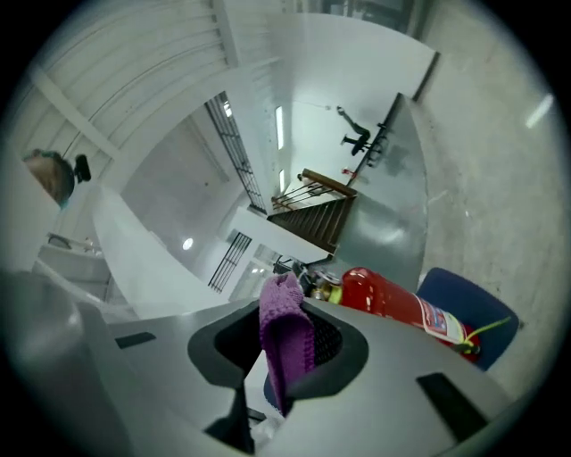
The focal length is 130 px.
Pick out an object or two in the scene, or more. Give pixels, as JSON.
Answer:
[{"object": "purple cloth", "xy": [285, 334]}]

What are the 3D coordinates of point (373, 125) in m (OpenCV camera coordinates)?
(1.756, -2.104, 1.954)

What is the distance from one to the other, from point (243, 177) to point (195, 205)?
2816 millimetres

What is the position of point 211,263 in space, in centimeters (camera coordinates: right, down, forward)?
(-366.5, 157.1, 626.1)

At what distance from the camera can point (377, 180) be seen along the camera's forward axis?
1.620 metres

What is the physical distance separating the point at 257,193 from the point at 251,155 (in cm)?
227.3

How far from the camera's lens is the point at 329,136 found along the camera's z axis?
271.9cm

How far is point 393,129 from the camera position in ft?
4.763

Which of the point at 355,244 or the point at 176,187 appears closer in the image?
the point at 355,244

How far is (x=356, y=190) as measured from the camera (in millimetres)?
2551

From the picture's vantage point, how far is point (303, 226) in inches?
138.57

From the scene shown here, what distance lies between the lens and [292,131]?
10.145 feet

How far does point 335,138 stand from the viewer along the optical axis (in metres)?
2.698

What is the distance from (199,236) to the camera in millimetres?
6226

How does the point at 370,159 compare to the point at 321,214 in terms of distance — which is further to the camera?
the point at 321,214

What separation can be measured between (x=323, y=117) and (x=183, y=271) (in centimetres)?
351.3

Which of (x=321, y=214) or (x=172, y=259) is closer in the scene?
(x=172, y=259)

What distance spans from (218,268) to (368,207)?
651.1 cm
